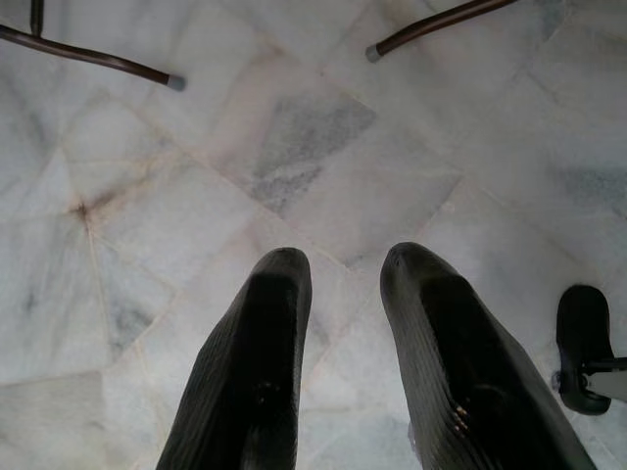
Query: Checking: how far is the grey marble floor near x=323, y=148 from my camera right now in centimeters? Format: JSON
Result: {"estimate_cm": 70.8}
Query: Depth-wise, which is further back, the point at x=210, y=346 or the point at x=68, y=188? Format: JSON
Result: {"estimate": "point at x=68, y=188"}
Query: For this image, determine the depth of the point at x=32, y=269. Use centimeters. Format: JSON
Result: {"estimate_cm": 80.7}
